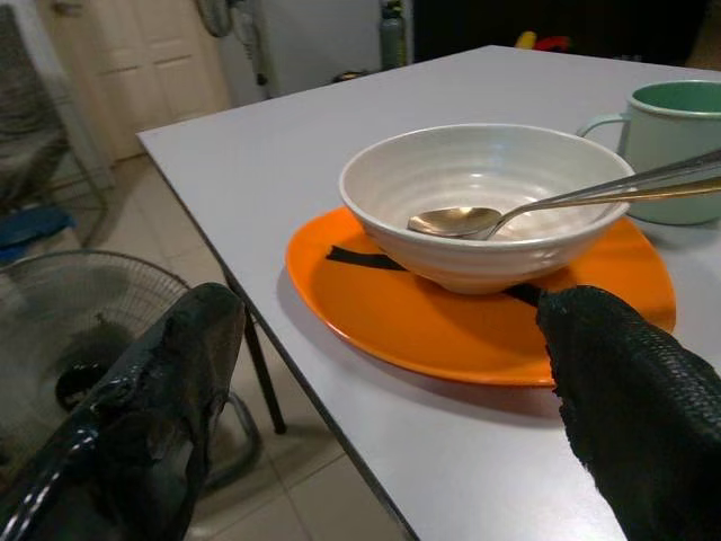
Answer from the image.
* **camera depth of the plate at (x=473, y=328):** 243 mm
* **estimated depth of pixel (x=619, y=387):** 71 mm
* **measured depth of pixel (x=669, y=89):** 330 mm
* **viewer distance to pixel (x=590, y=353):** 78 mm
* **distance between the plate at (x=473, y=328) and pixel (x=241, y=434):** 857 mm
